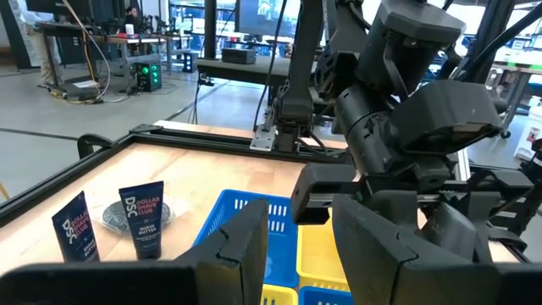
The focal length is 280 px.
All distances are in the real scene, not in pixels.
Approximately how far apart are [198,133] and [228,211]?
35.1 centimetres

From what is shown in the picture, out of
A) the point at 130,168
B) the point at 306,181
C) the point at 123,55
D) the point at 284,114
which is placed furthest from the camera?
the point at 123,55

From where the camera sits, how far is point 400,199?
174mm

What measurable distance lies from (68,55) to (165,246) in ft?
17.01

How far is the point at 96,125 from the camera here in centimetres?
294.0

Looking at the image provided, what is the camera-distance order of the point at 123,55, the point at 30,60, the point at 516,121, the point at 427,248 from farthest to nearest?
1. the point at 30,60
2. the point at 123,55
3. the point at 516,121
4. the point at 427,248

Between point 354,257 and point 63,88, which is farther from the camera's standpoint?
point 63,88

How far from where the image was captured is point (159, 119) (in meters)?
3.33

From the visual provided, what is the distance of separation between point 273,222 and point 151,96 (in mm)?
4438

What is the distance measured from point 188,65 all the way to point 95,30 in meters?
1.83

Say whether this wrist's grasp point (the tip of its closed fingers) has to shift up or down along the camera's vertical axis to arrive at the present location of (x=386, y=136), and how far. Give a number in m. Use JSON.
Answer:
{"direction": "up", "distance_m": 0.033}

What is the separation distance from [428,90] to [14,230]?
49.6 centimetres

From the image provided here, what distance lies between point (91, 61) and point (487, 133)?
16.080 feet

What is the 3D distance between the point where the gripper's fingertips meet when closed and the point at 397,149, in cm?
12.4

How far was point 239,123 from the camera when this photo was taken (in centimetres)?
330.7

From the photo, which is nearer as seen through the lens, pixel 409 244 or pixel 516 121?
pixel 409 244

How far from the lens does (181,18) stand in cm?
460.4

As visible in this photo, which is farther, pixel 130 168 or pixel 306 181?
pixel 130 168

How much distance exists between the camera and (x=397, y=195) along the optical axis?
174 mm

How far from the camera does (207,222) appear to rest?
319 mm

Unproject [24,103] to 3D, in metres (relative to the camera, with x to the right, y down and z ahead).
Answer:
(-3.100, -0.638, 3.379)

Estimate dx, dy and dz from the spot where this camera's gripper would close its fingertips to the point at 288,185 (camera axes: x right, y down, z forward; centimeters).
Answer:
(1.9, 4.1, 42.5)

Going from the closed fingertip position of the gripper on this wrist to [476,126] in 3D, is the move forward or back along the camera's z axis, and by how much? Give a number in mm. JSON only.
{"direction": "forward", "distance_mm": 56}

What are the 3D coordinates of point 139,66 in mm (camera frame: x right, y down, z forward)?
(-2153, -1424, 4384)

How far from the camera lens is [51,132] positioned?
8.855 feet

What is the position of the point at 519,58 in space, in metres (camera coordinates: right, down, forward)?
(3.143, -1.227, 3.467)

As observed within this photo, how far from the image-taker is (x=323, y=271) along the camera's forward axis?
0.34 meters
